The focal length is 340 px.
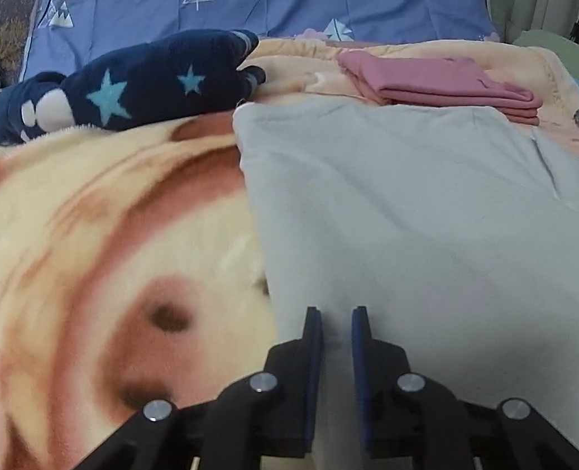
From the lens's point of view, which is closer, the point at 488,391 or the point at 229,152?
the point at 488,391

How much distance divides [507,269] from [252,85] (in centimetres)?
32.1

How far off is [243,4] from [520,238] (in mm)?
947

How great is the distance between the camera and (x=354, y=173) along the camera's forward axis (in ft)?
0.610

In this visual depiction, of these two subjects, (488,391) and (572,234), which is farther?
(572,234)

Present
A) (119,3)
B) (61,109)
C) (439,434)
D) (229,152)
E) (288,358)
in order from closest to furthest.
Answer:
(439,434) → (288,358) → (229,152) → (61,109) → (119,3)

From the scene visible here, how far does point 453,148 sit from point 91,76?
1.147ft

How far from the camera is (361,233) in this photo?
153 mm

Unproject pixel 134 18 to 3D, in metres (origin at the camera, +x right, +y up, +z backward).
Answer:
(-0.460, 0.599, -0.759)

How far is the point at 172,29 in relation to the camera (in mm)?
786

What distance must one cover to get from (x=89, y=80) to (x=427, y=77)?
14.32 inches

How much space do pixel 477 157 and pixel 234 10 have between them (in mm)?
874

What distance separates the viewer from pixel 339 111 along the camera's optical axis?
0.239 m

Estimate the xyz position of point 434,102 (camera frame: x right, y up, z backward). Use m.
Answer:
(0.137, 0.128, -0.291)

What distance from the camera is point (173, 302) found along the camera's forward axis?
0.518 ft

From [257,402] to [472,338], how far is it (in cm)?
8.6

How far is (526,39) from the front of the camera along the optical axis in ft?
2.764

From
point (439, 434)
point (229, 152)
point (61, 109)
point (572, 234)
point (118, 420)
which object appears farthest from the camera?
point (61, 109)

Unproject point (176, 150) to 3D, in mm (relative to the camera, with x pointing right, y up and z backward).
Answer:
(-89, 64, -250)

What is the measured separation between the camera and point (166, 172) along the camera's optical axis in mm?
231

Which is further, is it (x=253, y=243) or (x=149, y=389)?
(x=253, y=243)

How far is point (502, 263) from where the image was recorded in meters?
0.135

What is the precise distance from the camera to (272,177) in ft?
0.594
